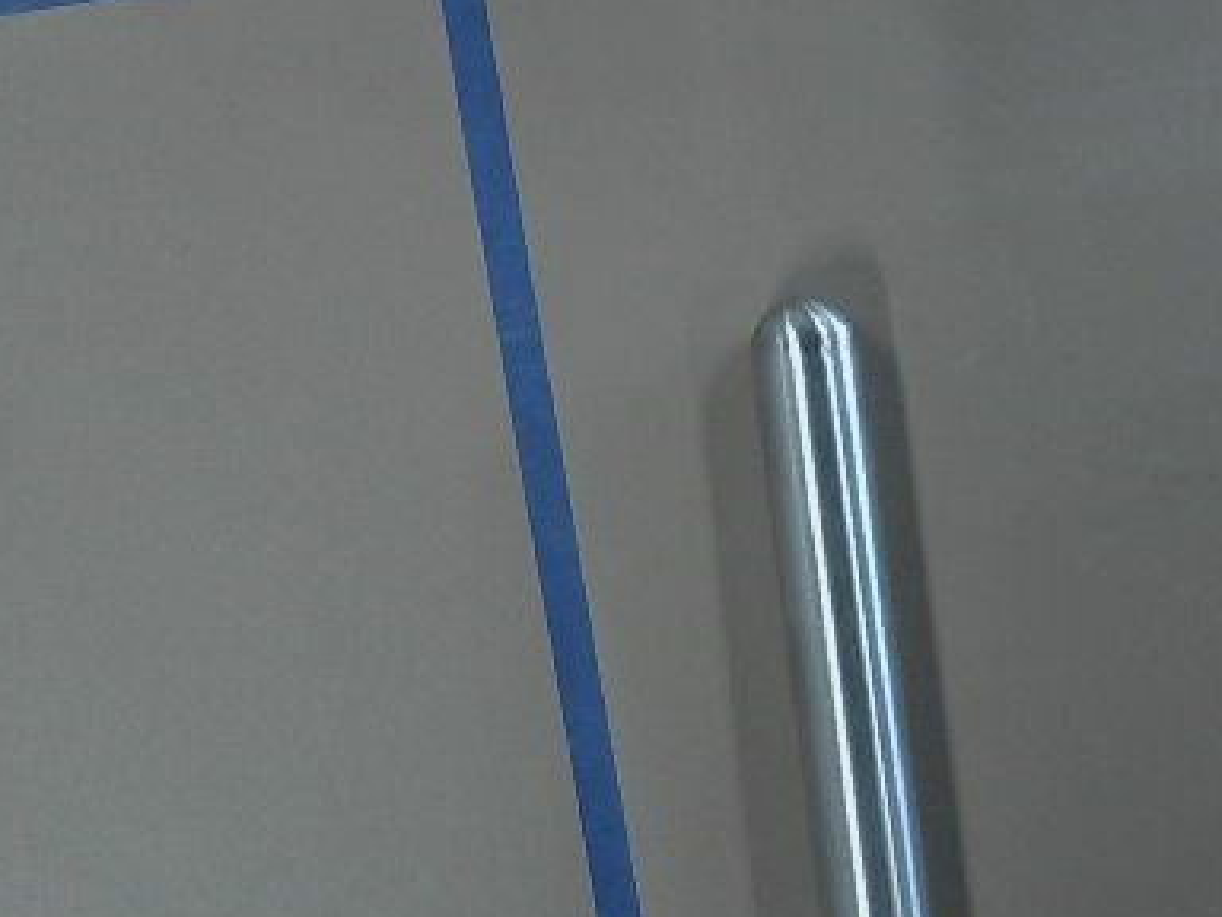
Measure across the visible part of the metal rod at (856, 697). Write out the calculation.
Real span ≈ 2.2 cm
Opposite edges: (799, 705), (897, 693)
Span in the image = √((897 − 799)² + (705 − 693)²) = 99 px
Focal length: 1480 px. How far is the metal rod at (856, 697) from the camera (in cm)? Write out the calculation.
Depth = focal length × real span ÷ span in the image = 1480 × 2.2 ÷ 99 = 32.9 cm
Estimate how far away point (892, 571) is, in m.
0.346
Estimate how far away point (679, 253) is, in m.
0.340
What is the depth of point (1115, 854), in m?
0.352
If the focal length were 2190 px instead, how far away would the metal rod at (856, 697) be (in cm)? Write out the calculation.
Depth = focal length × real span ÷ span in the image = 2190 × 2.2 ÷ 99 = 48.7 cm
